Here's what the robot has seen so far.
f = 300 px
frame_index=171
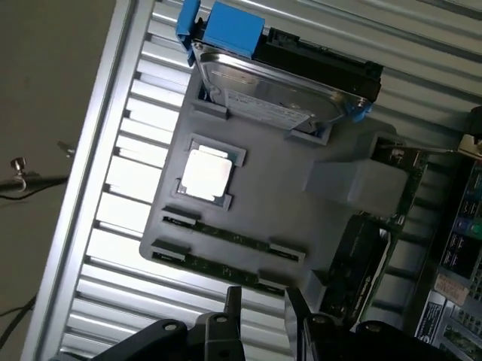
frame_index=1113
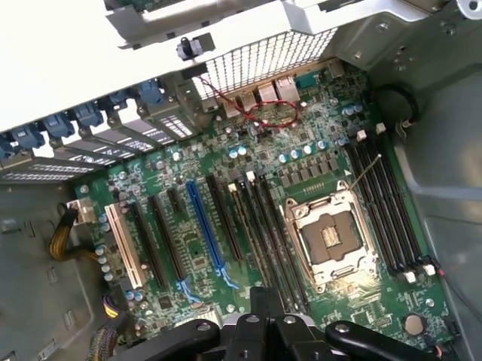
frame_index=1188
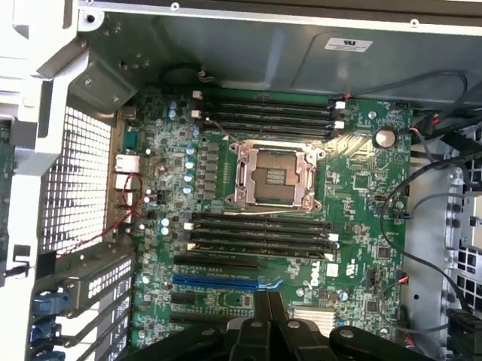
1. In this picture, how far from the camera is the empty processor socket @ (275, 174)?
12.4 inches
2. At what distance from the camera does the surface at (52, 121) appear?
7.3 inches
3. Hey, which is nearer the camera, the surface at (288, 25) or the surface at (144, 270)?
The surface at (288, 25)
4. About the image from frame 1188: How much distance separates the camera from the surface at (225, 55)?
9.7 inches
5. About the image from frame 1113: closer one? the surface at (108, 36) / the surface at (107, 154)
The surface at (107, 154)
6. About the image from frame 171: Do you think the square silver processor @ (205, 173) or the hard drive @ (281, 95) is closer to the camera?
The hard drive
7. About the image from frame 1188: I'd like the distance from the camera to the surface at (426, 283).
12.7 inches
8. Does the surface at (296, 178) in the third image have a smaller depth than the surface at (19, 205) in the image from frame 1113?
No
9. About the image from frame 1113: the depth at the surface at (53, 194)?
11.0 inches
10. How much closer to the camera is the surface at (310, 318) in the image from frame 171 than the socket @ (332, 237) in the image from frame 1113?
7.9 inches
